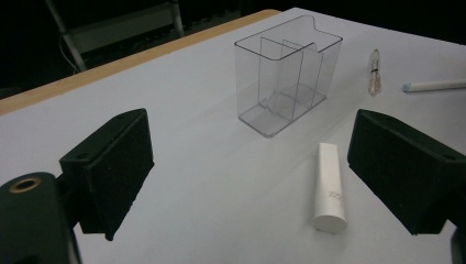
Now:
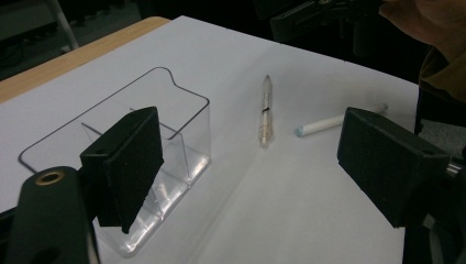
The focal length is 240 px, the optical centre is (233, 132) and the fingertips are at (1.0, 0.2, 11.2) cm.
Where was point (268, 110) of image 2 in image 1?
[376, 70]
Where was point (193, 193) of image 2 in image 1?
[314, 113]
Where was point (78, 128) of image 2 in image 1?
[260, 39]
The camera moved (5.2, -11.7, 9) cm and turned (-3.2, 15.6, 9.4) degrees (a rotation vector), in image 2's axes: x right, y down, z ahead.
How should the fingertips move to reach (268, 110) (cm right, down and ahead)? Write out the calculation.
Same point in image 1: (376, 70)
Lens distortion: small
With the camera's turn undone = (376, 70) rotated by (3.2, -15.6, -9.4) degrees = (289, 47)
Shift in y = 47 − 110 = -63 px
Pixels from centre = 47 − 132 = -85 px
Depth = (focal length × move down − pixels from centre × move ahead) ÷ shift = (240 × (-11.7) − (-85) × 9) ÷ (-63) = (-2808 − (-765)) ÷ (-63) = -2043 ÷ (-63) = 32.4 cm
Right of the camera = (x − centre x) × depth ÷ focal length = (268 − 233) × 32.4 ÷ 240 = 4.7 cm
Down from the camera = (y − centre y) × depth ÷ focal length = (110 − 132) × 32.4 ÷ 240 = -3.0 cm
From the fingertips = (right, down, depth) − fingertips = (4.7, -3.0, 32.4) − (1.0, 0.2, 11.2) = (3.7, -3.2, 21.2) cm
Is that point where the fingertips would close? no
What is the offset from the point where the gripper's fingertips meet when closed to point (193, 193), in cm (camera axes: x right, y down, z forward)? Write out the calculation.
Same point in image 1: (314, 113)
Lens distortion: small
With the camera's turn undone = (314, 113) rotated by (3.2, -15.6, -9.4) degrees = (241, 93)
Shift in y = 93 − 193 = -100 px
Pixels from centre = 93 − 132 = -39 px
Depth = (focal length × move down − pixels from centre × move ahead) ÷ shift = (240 × (-11.7) − (-39) × 9) ÷ (-100) = (-2808 − (-351)) ÷ (-100) = -2457 ÷ (-100) = 24.6 cm
Right of the camera = (x − centre x) × depth ÷ focal length = (193 − 233) × 24.6 ÷ 240 = -4.1 cm
Down from the camera = (y − centre y) × depth ÷ focal length = (193 − 132) × 24.6 ÷ 240 = 6.3 cm
From the fingertips = (right, down, depth) − fingertips = (-4.1, 6.3, 24.6) − (1.0, 0.2, 11.2) = (-5.1, 6.1, 13.4) cm
Is that point where the fingertips would close? no
